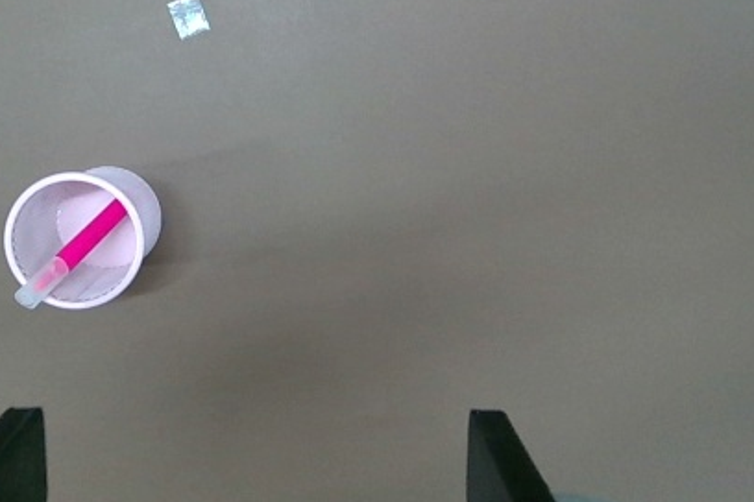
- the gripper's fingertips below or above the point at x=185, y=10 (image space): below
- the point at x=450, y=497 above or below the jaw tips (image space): below
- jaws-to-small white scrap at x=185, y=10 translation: 3 in left; 5 in up; 15 in forward
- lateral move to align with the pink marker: 5 in left
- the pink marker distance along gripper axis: 13 in
